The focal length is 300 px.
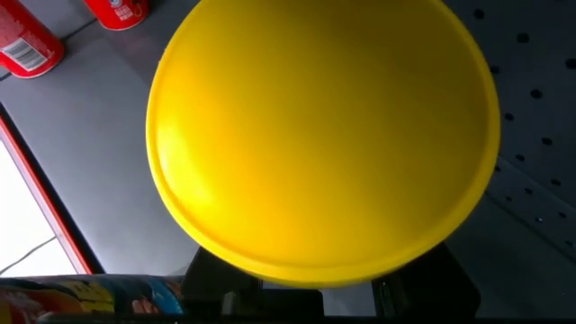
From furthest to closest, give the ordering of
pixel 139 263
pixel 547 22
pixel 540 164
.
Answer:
pixel 139 263
pixel 540 164
pixel 547 22

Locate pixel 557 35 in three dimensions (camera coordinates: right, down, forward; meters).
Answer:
(0.147, -0.068, 0.159)

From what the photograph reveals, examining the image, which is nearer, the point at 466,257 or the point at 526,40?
the point at 526,40

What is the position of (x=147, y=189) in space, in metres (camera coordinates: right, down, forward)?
(-0.137, 0.028, 0.289)

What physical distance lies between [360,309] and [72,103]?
371mm

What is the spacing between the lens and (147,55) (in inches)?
14.07

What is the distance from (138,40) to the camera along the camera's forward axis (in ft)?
1.206

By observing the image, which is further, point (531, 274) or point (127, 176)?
point (127, 176)

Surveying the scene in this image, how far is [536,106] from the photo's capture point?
0.189 meters

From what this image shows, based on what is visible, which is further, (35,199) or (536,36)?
(35,199)

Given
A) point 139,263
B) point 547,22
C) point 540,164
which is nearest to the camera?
point 547,22

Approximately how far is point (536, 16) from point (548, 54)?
23 millimetres

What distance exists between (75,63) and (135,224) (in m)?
0.232

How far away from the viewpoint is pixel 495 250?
0.794 feet

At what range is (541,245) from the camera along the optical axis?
242 mm

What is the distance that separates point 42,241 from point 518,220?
1.429 feet

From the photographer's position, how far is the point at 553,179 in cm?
21.3

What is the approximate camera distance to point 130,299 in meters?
0.148

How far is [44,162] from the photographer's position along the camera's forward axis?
0.310m

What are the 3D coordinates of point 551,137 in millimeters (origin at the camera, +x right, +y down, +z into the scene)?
(176, -16, 194)

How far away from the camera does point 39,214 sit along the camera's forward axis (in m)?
0.290

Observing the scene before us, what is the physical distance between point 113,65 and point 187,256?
254mm

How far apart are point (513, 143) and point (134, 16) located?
1.372 feet
